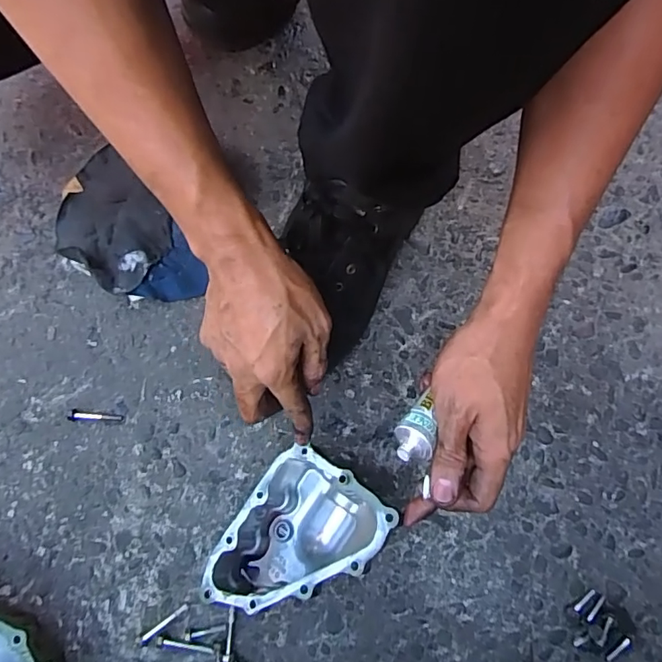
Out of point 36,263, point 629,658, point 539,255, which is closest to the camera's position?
point 539,255

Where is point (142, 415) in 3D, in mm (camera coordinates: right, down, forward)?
(-182, 82, 494)

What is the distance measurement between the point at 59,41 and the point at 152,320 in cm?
28.1

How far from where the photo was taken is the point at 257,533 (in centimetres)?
45.3

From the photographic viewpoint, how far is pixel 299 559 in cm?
44.7

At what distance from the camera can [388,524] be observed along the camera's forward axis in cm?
37.8

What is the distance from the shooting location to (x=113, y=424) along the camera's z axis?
491mm

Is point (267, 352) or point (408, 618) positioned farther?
point (408, 618)

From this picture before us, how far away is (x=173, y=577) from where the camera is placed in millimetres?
463

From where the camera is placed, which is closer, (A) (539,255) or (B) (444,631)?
(A) (539,255)

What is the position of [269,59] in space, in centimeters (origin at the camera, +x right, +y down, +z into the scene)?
(-6.9, -30.3, 57.2)

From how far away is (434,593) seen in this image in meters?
0.46

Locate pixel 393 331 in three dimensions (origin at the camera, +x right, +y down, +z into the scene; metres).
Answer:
(0.062, 0.001, 0.506)

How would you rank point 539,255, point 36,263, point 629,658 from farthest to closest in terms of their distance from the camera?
point 36,263 → point 629,658 → point 539,255

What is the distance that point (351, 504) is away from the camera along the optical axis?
1.434 ft

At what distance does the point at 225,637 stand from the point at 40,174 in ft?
1.63

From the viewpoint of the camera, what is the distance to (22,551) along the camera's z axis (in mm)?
468

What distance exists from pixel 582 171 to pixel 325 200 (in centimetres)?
17.9

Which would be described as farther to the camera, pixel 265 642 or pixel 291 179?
pixel 291 179

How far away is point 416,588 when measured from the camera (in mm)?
457

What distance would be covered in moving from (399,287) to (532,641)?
1.112ft

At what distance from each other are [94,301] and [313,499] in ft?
0.96

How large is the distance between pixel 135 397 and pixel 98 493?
94mm
